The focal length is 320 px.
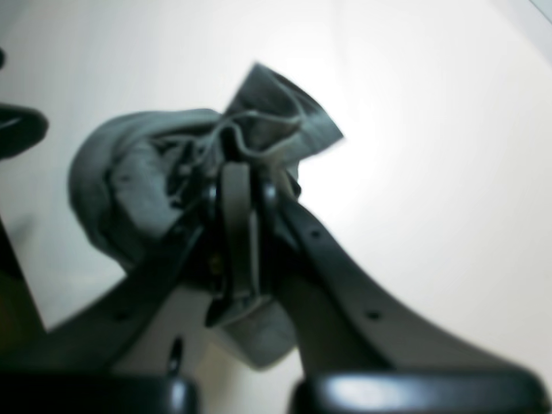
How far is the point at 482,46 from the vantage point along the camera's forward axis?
0.426 m

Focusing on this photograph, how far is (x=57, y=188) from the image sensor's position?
1.073 ft

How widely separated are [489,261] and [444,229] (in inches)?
2.11

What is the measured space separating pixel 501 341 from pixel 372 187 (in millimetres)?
193

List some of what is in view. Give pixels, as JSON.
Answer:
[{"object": "t-shirt", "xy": [135, 167]}]

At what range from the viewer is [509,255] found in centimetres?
35.1

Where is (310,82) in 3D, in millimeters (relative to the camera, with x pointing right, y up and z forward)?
(41, 151, 388)

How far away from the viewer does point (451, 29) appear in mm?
428

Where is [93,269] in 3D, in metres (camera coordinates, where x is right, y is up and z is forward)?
(-0.186, -0.063, 0.306)

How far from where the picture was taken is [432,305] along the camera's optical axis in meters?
0.327

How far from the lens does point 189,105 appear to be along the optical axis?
36.8 centimetres

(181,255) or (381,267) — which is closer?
(181,255)

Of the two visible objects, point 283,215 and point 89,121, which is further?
point 89,121

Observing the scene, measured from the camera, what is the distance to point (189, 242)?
0.082m

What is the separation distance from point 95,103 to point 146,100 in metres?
0.061

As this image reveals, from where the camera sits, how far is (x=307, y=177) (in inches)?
13.90

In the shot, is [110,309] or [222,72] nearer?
[110,309]

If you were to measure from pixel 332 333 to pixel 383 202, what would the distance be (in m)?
0.308
